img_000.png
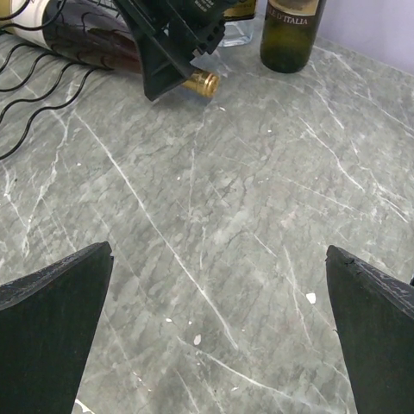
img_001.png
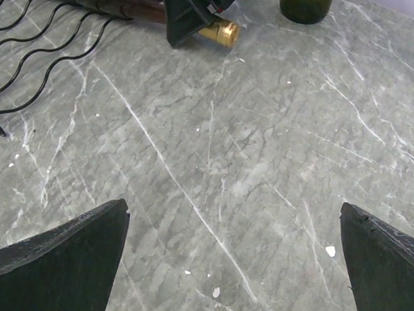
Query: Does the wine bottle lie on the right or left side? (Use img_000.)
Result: right
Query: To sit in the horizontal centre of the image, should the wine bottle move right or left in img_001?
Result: left
